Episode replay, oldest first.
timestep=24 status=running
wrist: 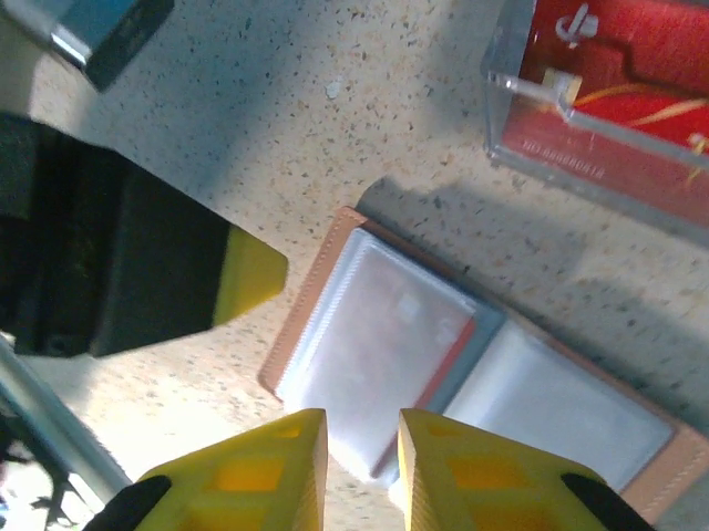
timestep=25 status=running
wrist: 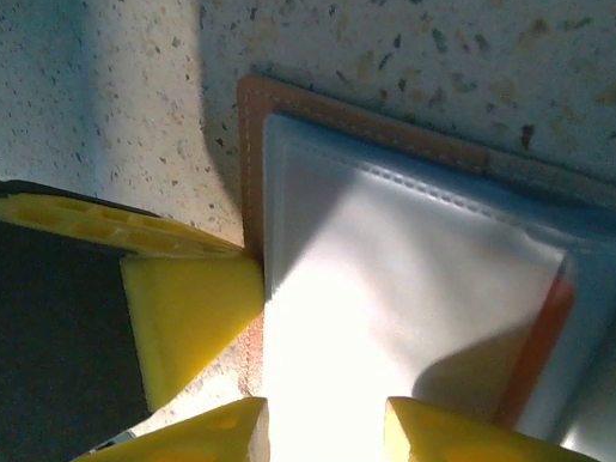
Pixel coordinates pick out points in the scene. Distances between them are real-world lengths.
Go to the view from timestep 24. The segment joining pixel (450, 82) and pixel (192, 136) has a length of 14.7 cm.
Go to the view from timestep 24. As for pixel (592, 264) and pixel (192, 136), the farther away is pixel (192, 136).
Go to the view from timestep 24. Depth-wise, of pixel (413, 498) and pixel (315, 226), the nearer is pixel (413, 498).
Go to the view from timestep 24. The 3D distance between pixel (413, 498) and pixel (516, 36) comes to 12.4 cm.
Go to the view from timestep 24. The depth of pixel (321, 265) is 20.6 cm.
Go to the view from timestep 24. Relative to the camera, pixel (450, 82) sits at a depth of 17.1 cm.
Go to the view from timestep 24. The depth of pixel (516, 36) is 12.5 cm.
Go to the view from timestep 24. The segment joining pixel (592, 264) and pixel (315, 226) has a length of 11.8 cm.
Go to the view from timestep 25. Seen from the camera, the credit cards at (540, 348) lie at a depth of 6.6 cm.
